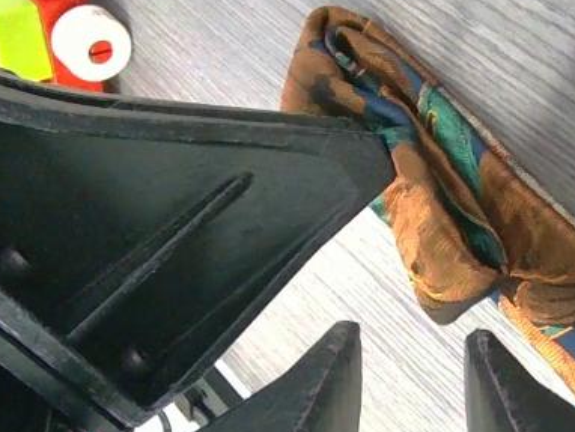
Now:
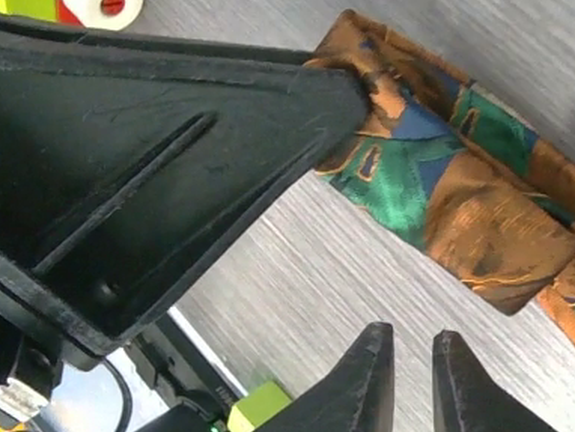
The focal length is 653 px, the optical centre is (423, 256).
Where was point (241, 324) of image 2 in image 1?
[259, 353]
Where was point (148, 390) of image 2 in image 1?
[187, 422]
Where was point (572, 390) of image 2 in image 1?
hidden
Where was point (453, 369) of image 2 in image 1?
on the gripper
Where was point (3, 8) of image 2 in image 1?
out of view
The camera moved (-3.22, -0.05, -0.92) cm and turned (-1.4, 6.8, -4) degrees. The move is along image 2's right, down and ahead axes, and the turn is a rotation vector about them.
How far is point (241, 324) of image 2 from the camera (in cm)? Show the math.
Same point in image 1: (259, 353)
Lens distortion: small
Without the rotation = (259, 353) rotated by (1.4, -6.8, 4) degrees = (168, 325)
Disparity in x = 168 − 241 = -73 px
Pixels from centre = 168 − 423 = -255 px
Depth = (focal length × move right − pixels from centre × move ahead) / disparity = (653 × (-3.22) − (-255) × (-0.92)) / (-73) = (-2102.66 − 234.6) / (-73) = -2337.26 / (-73) = 32.0 cm
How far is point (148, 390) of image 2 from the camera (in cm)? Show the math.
Same point in image 1: (187, 422)
Lens distortion: small
Without the rotation = (187, 422) rotated by (1.4, -6.8, 4) degrees = (85, 393)
Disparity in x = 85 − 148 = -63 px
Pixels from centre = 85 − 423 = -338 px
Depth = (focal length × move right − pixels from centre × move ahead) / disparity = (653 × (-3.22) − (-338) × (-0.92)) / (-63) = (-2102.66 − 310.96) / (-63) = -2413.62 / (-63) = 38.3 cm
